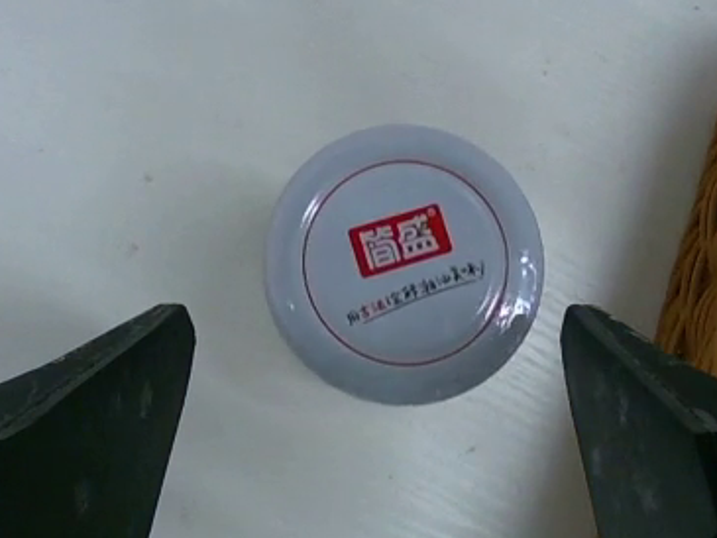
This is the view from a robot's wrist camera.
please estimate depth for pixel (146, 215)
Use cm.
25.7
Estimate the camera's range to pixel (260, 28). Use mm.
267
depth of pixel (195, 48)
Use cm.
26.5
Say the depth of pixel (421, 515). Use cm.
25.0
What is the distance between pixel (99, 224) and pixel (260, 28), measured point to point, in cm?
8.7
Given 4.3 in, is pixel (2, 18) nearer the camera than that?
nope
